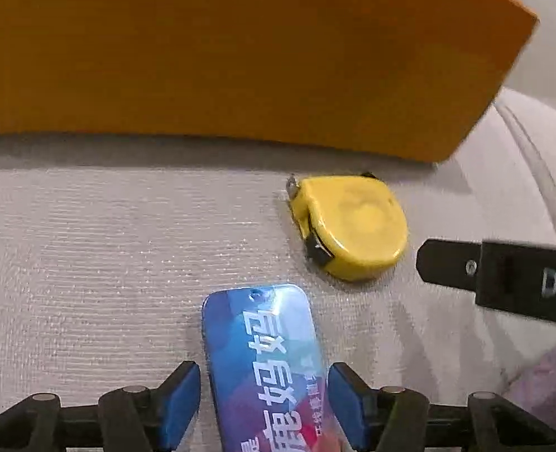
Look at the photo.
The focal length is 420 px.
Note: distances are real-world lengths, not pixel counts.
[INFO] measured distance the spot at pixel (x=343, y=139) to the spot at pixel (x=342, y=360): 11 centimetres.
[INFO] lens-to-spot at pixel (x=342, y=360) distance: 16 centimetres.
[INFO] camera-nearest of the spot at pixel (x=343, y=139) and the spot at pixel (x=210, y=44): The spot at pixel (x=210, y=44).
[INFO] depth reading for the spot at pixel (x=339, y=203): 18 centimetres.
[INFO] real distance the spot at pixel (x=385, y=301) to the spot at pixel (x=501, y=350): 7 centimetres.
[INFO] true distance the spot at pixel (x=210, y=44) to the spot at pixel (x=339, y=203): 9 centimetres.
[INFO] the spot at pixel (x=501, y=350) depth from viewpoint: 19 centimetres.
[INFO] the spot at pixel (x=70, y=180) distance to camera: 17 centimetres.
